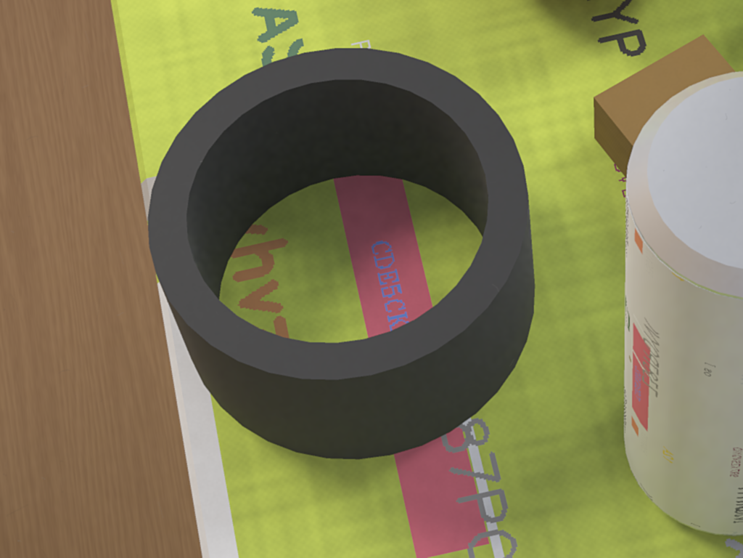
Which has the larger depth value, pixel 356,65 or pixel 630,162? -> pixel 356,65
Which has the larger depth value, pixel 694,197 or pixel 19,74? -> pixel 19,74
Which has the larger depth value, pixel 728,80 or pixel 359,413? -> pixel 359,413
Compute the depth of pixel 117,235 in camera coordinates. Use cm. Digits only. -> 151.1
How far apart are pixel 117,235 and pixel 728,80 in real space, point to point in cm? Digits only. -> 112.5
